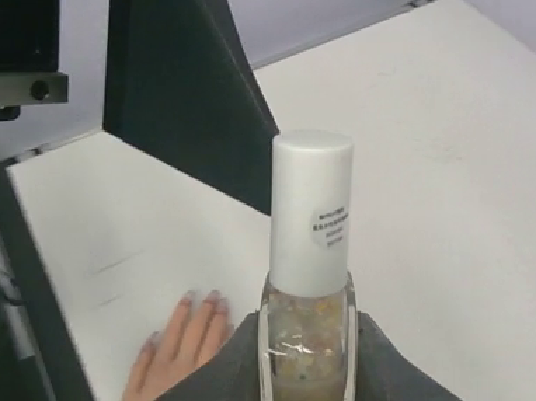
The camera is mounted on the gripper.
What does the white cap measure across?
0.6 inches.
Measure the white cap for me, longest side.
1.3 inches.
